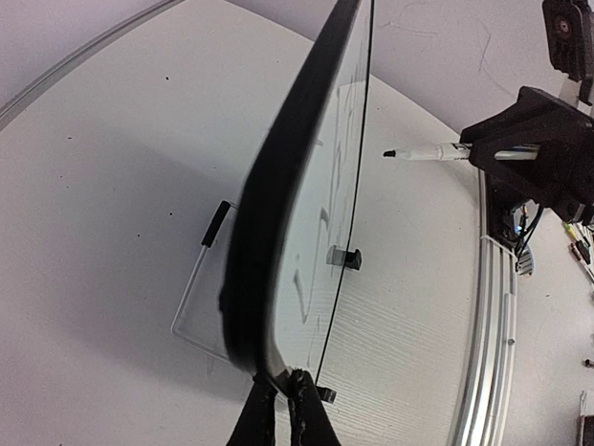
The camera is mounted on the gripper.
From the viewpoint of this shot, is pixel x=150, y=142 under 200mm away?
No.
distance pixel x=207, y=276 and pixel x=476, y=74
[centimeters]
63.0cm.
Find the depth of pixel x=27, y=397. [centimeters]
19.3cm.
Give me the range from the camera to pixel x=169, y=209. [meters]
0.334m.
